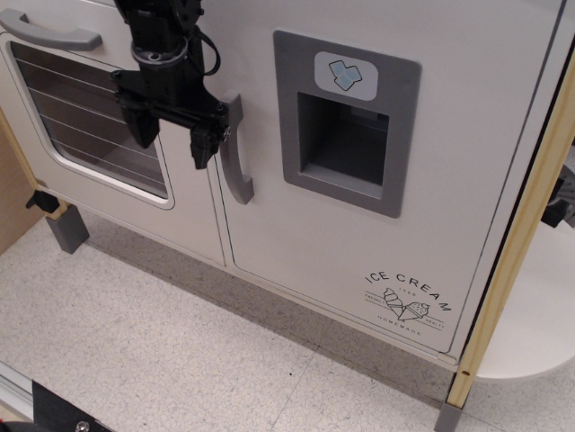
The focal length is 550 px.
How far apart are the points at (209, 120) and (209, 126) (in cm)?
0.5
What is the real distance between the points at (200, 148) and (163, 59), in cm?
8.1
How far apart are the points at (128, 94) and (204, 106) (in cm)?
6.7
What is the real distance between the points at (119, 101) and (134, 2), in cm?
9.8
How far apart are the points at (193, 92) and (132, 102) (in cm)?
5.3
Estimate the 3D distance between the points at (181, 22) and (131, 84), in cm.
9.2
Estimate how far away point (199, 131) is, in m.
0.425
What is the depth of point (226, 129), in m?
0.432
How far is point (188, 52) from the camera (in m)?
0.391
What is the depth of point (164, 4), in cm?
36.1
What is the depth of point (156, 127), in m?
0.486
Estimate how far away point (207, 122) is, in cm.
42.5
